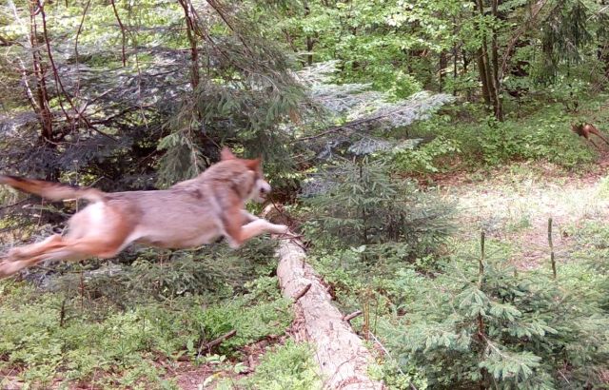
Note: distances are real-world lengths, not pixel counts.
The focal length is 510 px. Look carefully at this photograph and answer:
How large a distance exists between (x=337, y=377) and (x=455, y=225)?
4619 mm

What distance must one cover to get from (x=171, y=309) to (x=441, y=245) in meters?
4.64

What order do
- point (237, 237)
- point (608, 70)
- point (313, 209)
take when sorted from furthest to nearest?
1. point (608, 70)
2. point (313, 209)
3. point (237, 237)

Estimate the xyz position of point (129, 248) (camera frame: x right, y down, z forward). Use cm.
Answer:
(-242, 75, 707)

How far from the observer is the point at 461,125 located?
16359 millimetres

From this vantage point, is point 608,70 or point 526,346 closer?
point 526,346

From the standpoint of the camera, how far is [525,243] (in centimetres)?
948

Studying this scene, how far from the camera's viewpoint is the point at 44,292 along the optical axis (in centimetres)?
651

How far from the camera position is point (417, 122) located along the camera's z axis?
14266 millimetres

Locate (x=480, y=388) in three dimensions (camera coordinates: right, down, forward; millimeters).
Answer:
(1439, 1587, 4180)

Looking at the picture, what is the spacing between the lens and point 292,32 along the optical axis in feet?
46.4

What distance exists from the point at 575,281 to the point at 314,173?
464 cm

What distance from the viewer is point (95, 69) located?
24.8 feet

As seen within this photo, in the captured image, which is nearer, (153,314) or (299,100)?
(153,314)

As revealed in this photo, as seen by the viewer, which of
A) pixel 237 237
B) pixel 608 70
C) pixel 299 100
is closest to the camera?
pixel 237 237

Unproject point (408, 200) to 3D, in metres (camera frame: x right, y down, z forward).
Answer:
(1.66, 0.08, 8.12)

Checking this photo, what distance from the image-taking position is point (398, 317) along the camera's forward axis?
591 centimetres

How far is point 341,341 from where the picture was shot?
5.02 meters

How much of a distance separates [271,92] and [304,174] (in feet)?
10.8

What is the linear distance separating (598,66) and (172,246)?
1733cm

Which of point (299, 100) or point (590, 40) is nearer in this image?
point (299, 100)

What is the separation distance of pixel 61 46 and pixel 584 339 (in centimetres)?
779

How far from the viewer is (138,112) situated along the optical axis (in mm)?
8055
